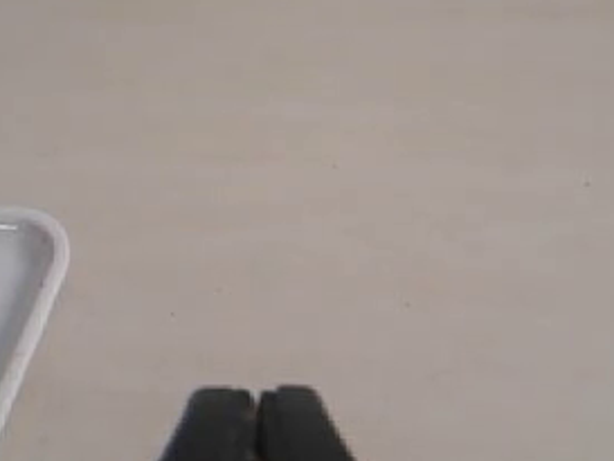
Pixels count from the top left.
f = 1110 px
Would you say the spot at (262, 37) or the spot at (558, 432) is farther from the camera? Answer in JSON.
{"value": "spot at (262, 37)"}
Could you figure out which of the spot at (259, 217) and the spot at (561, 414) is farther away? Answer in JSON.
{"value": "spot at (259, 217)"}
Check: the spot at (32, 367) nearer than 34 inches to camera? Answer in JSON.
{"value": true}
